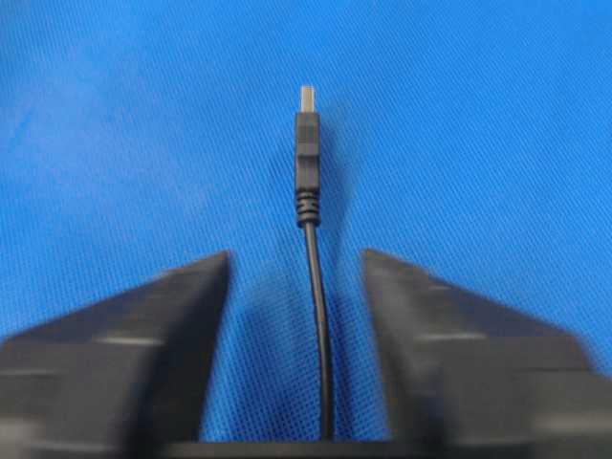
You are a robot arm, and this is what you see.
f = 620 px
How far does the camera sit from the spot at (420,202)? (in centimeters)
19.5 cm
How far away does the spot at (497,109) sit from the point where this was shot? (in centimeters)
21.2 cm
Depth to the spot at (502,285), please. (in centimeters)
18.2 cm
Camera distance of the spot at (426,214)? (in centimeters)
19.3 cm
Find the depth of the spot at (36,68). (in centimeters)
23.0 cm
